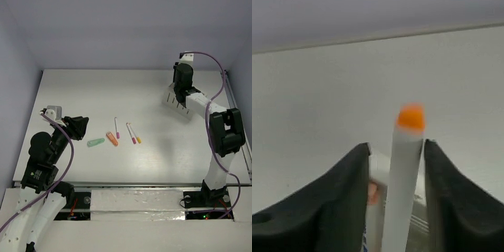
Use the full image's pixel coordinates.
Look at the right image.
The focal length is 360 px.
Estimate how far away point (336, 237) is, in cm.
8.1
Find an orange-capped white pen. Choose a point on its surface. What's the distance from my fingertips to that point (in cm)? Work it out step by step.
Where the fingertips would meet: at (396, 151), depth ≈ 14.9 cm
Orange-capped white pen: at (405, 193), depth ≈ 16.7 cm
Ahead = object depth − fingertip depth = 16.7 − 14.9 = 1.8 cm
Right of the fingertips ≈ 0.4 cm
Down from the fingertips ≈ 2.2 cm
Total distance = √(ahead² + right² + down²) = √(1.8² + 0.4² + 2.2²) = 2.9 cm
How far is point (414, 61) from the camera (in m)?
0.393
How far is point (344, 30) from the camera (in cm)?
40.4
